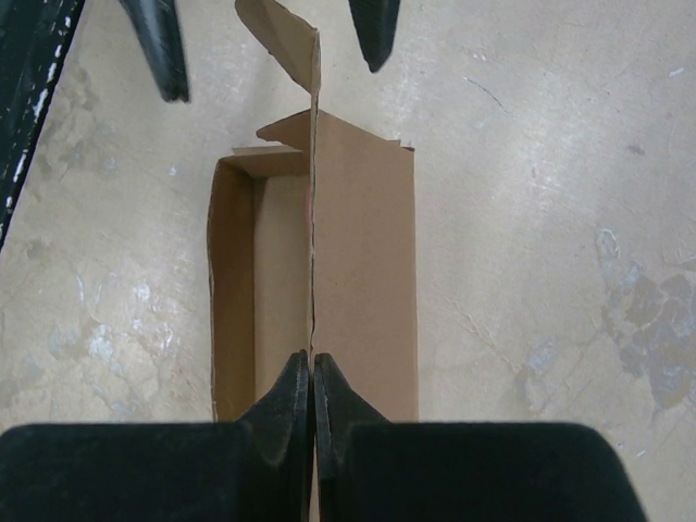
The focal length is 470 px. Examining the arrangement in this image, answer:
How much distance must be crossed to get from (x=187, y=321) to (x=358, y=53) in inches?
8.04

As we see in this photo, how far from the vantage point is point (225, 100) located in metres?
0.304

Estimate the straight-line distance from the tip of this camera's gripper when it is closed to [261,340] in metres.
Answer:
0.160

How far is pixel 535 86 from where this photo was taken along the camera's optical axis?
30.2 centimetres

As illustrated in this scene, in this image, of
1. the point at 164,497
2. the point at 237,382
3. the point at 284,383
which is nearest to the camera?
the point at 164,497

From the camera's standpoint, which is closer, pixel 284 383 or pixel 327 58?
pixel 284 383

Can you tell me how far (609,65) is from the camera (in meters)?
0.302

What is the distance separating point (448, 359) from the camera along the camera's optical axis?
0.298m

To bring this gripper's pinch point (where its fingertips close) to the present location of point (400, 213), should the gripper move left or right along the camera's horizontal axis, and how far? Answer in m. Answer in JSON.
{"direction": "right", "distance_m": 0.042}

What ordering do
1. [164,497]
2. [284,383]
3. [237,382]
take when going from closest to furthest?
[164,497], [284,383], [237,382]

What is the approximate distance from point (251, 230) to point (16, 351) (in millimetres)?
180

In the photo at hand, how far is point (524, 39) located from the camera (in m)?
0.303

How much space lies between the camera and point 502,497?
0.032 metres

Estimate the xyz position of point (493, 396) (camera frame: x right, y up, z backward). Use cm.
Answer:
(9.0, -8.4, -29.8)

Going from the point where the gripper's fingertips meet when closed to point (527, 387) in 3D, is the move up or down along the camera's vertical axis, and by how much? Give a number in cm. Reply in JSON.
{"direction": "down", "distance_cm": 5.0}

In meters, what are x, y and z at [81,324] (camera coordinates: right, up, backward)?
(-0.177, -0.042, -0.301)

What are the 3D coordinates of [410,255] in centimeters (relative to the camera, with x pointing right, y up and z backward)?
(3.7, 0.4, -28.9)

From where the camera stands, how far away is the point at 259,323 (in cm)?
30.0

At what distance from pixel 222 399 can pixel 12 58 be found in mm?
266

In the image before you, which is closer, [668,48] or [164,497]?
[164,497]

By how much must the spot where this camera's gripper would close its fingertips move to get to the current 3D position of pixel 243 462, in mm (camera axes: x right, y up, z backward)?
(3, 13, 112)

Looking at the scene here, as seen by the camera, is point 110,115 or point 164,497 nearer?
point 164,497

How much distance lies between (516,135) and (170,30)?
240 mm

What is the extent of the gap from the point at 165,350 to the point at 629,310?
292 mm

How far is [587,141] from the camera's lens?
0.301 metres

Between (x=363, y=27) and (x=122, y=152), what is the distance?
22.4 centimetres

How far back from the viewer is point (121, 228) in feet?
0.991
